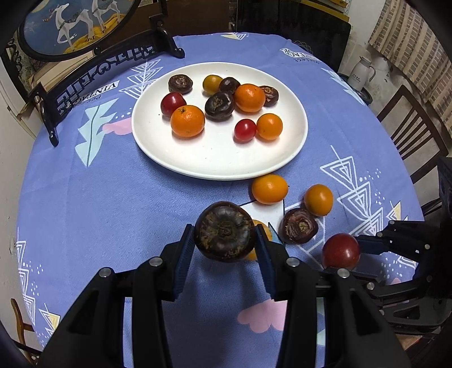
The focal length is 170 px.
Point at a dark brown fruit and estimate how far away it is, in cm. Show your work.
Location: (225, 233)
Endpoints: (194, 228), (255, 234)
Size in the image = sqrt((255 - 194)^2 + (234 - 228)^2) = 61 px
True size ≈ 4.0 cm
Distance = focal length * true size / size in the image = 170 * 4.0 / 61 = 11.1 cm
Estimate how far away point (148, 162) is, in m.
0.21
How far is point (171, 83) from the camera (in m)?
0.24
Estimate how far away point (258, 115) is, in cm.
25.1
